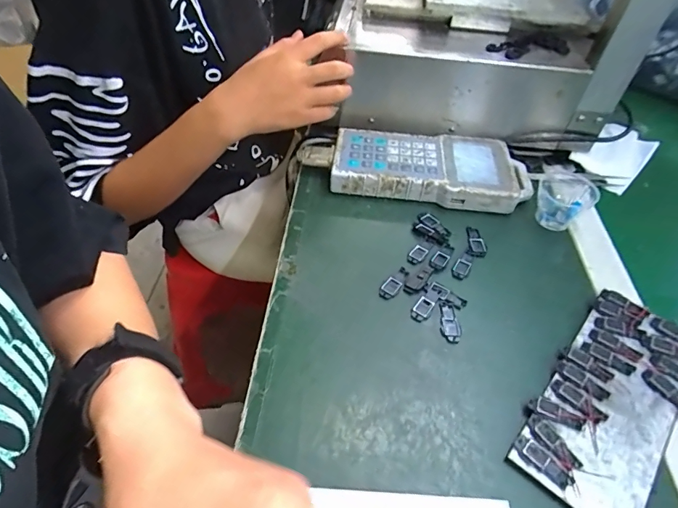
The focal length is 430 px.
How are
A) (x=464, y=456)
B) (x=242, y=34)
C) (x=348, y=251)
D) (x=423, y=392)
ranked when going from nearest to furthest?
(x=464, y=456), (x=423, y=392), (x=348, y=251), (x=242, y=34)

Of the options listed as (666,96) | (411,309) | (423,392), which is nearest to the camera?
(423,392)

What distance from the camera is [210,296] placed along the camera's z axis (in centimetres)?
74.0

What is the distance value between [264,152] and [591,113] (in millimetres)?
438

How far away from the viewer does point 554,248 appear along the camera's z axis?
0.44 m

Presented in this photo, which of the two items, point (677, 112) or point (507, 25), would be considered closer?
point (507, 25)

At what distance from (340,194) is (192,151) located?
0.17 meters

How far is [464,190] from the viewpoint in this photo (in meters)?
0.45

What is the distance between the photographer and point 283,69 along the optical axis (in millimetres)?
446

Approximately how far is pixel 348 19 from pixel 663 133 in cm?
54.8

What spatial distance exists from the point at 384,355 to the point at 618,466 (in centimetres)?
17.5

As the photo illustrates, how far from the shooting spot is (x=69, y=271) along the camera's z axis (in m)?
0.28

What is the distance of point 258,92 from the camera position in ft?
1.42

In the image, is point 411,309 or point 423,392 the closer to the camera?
point 423,392

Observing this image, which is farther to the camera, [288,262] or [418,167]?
[418,167]

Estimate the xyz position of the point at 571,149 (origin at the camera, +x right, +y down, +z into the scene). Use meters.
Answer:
(0.286, -0.129, 0.526)

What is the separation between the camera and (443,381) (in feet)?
1.10

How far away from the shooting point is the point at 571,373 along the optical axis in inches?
13.11

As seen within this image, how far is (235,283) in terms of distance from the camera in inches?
28.73

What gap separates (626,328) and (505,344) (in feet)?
0.35

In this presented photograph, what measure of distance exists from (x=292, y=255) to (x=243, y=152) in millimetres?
305

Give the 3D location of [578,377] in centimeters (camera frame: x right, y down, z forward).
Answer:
(18.5, 9.6, 33.1)

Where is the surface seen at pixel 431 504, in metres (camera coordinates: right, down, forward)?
(0.059, 0.159, 0.272)
